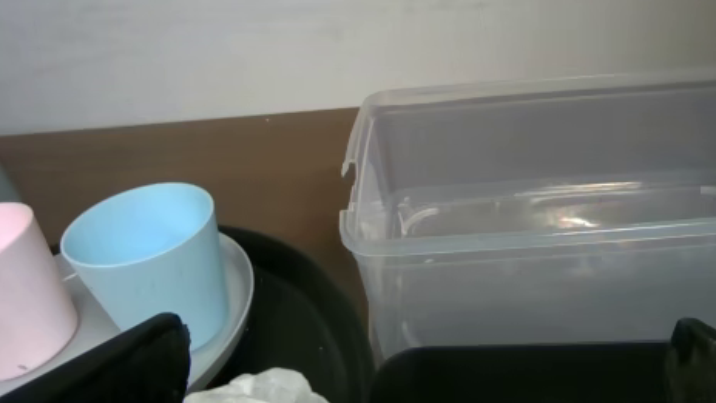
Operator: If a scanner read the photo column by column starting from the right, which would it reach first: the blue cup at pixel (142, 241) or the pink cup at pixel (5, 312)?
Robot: the blue cup
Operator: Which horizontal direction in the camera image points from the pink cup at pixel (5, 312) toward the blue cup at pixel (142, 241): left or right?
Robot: right
